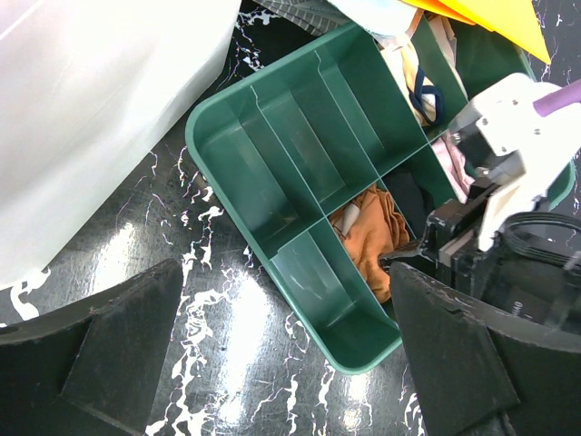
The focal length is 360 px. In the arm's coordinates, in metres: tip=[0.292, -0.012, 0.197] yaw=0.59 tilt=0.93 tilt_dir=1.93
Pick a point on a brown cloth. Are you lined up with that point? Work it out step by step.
Brown cloth: at (378, 231)
Where the gripper would land if lowered vertically: (229, 246)
Gap right in the picture ≈ 0.117 m
Gap up in the picture ≈ 0.016 m
Picture right, in the arm's axes = (cos(yaw), sin(yaw)) = (cos(0.59), sin(0.59)) = (0.831, 0.556)
Picture up, in the arm's axes = (-sin(yaw), cos(yaw)) = (-0.556, 0.831)
Move = gap right * picture right + gap up * picture up = 0.117 * (0.831, 0.556) + 0.016 * (-0.556, 0.831) = (0.088, 0.078) m
Target = tip + move = (0.292, -0.012) + (0.088, 0.078) = (0.380, 0.066) m
Length of the move = sqrt(0.088^2 + 0.078^2) = 0.118 m
Lined up (within 0.02 m)? 0.118 >= 0.02, so no
